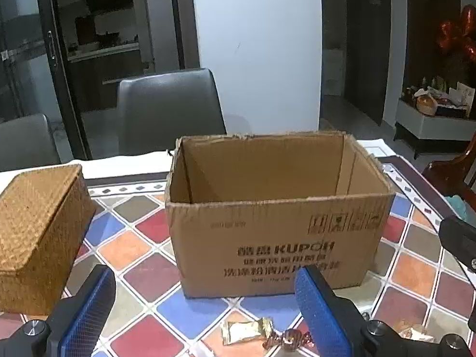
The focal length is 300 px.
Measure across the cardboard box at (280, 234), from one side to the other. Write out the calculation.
True size ~ 20.1 cm
Opposite edges: (277, 135), (282, 293)
Size in the image = sqrt((282 - 277)**2 + (293 - 135)**2) = 158 px
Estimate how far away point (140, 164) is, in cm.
67.1
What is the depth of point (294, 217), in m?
0.267
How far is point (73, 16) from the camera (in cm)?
295.7
